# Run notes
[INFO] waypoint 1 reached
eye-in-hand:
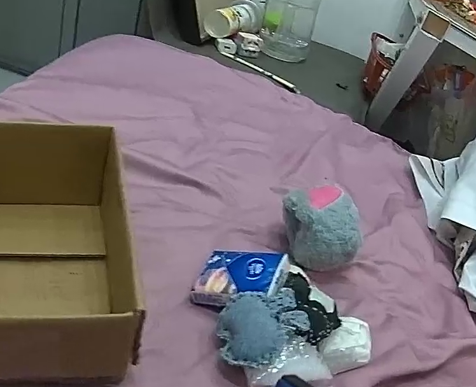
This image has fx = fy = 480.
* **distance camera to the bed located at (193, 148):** 57.2 centimeters.
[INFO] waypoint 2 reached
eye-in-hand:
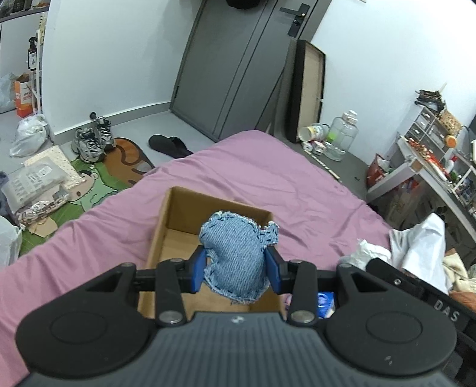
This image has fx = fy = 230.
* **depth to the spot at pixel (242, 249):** 13.9 centimeters.
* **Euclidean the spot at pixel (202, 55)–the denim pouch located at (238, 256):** 149.2 centimeters.
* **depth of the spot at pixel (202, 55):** 126.7 centimeters.
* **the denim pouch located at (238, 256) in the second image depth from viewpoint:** 13.7 centimeters.
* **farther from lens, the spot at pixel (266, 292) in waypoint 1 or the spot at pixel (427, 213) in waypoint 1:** The spot at pixel (427, 213) in waypoint 1.
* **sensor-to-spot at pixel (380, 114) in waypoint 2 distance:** 89.1 centimeters.
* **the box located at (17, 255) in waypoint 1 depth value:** 37.3 centimeters.
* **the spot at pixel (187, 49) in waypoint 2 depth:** 129.5 centimeters.
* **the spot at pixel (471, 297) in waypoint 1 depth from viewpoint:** 49.8 centimeters.
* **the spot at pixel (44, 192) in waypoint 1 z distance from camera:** 41.7 centimeters.
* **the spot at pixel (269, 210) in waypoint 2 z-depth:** 46.9 centimeters.
